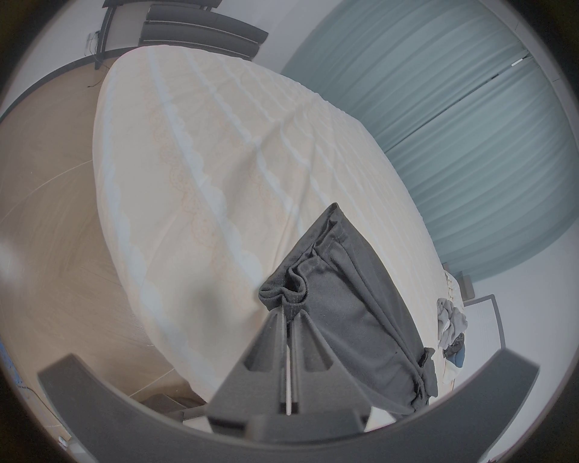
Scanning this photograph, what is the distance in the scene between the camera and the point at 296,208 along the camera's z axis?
0.565ft

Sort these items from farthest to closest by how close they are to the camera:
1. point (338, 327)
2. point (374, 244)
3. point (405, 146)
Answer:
point (405, 146), point (374, 244), point (338, 327)

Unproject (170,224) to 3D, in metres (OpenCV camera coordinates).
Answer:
(-0.083, -0.005, 0.095)

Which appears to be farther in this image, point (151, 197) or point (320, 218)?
point (320, 218)

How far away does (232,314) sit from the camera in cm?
9.8

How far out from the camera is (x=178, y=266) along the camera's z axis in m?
0.09

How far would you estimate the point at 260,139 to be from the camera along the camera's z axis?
0.593ft

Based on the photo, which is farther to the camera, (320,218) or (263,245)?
(320,218)

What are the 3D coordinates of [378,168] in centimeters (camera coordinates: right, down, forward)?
(35.7, -25.0, 54.5)

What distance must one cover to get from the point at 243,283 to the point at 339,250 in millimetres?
106

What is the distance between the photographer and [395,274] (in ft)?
0.89

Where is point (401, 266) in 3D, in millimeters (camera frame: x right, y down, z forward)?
(259, 79, 307)

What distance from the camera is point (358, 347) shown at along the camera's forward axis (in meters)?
0.14

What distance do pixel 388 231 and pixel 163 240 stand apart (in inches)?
15.76

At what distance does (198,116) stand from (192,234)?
0.478 ft

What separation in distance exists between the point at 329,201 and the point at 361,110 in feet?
5.30

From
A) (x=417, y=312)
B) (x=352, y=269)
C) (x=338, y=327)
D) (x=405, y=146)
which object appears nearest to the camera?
(x=338, y=327)

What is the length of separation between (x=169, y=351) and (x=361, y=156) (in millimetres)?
595

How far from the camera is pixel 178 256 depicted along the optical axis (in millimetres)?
92

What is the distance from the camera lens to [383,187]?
46.8cm

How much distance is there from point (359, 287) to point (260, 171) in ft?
0.56

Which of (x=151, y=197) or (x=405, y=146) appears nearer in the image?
(x=151, y=197)

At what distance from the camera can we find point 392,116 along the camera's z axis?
104.4 centimetres
